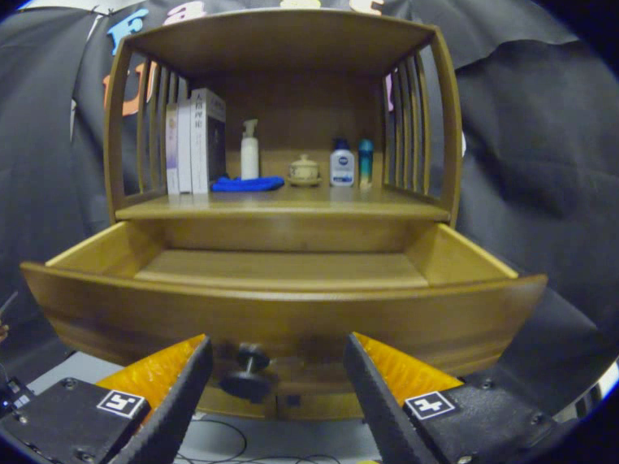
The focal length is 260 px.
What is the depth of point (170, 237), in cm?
48.7
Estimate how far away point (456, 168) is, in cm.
30.8
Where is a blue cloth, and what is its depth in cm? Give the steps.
Position in the image: (229, 185)
Endpoints: (213, 184), (283, 183)
Apparent size = √((283 - 213)² + (184 - 183)²) = 70 px
Physical size ≈ 16.1 cm
Depth = focal length · physical size / apparent size = 260 · 16.1 / 70 = 59.8 cm
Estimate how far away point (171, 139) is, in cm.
51.0
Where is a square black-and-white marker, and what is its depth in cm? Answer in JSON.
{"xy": [427, 405], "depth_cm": 6.1}
